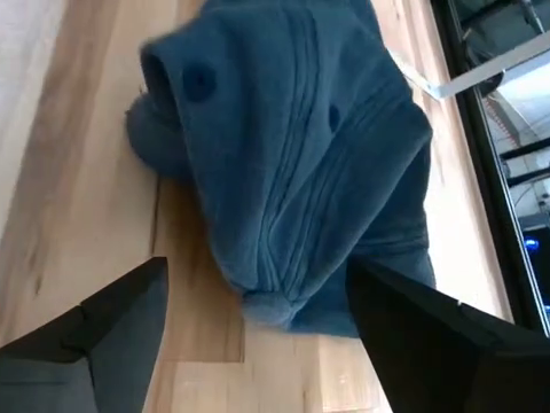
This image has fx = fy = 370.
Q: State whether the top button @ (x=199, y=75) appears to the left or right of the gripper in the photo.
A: Left
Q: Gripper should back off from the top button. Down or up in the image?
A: Down
